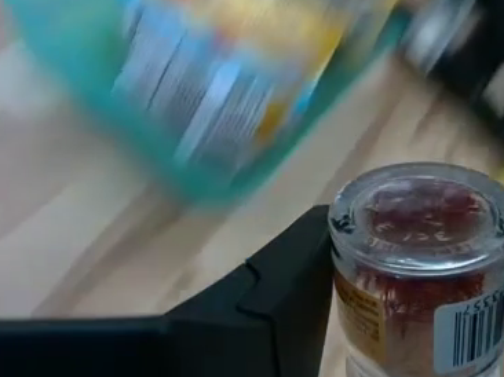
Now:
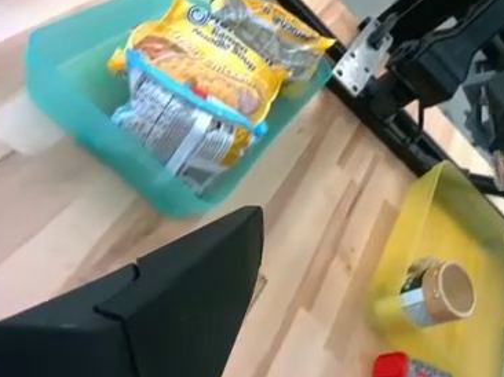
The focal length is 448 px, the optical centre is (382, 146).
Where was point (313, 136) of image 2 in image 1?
[380, 109]
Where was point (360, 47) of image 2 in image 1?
[438, 3]
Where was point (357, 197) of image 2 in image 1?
hidden
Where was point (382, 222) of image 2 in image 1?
hidden
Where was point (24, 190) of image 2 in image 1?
[7, 164]
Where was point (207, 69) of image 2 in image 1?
[243, 13]
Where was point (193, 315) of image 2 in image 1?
on the gripper
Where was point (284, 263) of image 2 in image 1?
hidden
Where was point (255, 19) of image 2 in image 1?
out of view
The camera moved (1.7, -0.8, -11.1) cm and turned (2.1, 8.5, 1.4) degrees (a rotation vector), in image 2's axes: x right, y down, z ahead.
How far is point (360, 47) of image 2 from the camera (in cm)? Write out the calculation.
Same point in image 1: (438, 3)
Lens distortion: small
Corrected for the turn = (438, 3) rotated by (-2.1, -8.5, -1.4) degrees = (368, 21)
Disparity in y = 21 - 47 = -26 px
Pixels from centre = 21 - 146 = -125 px
Depth = (focal length * move down - pixels from centre * move ahead) / disparity = (448 * (-0.8) - (-125) * (-11.1)) / (-26) = (-358.4 - 1387.5) / (-26) = -1745.9 / (-26) = 67.2 cm
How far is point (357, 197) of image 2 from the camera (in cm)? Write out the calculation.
Same point in image 1: hidden, so can't triangulate
Depth ~ 57.8 cm
